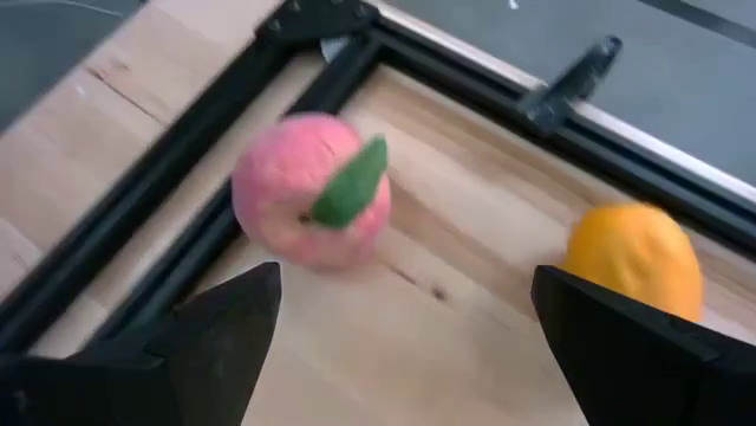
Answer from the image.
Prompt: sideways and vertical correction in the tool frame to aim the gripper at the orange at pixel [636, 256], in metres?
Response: You'd move 0.115 metres to the right and 0.026 metres down.

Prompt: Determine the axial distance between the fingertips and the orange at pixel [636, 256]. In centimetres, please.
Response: 7.2 centimetres ahead.

